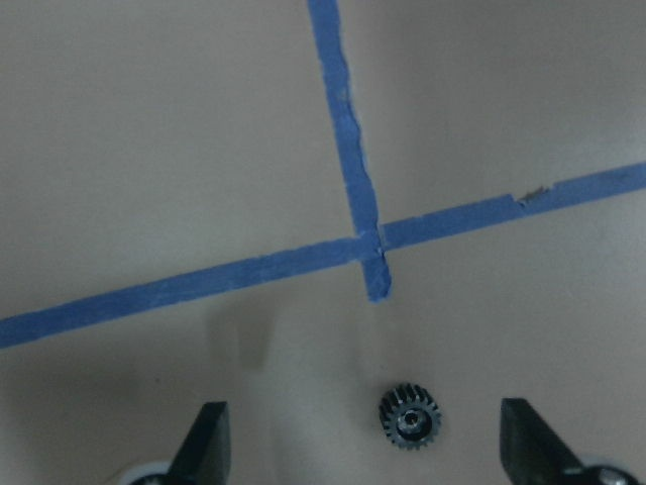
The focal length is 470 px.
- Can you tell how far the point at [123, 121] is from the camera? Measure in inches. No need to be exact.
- 6 inches.
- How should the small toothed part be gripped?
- Gently, by its opposite outer sides
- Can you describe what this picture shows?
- A small dark toothed gear sits on a plain grayish surface marked with crossing strips of blue tape, with two dark gripper fingers at the bottom edge.
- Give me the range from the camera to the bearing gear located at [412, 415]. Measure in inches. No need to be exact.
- 7 inches.
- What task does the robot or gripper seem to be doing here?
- Picking up a small gear
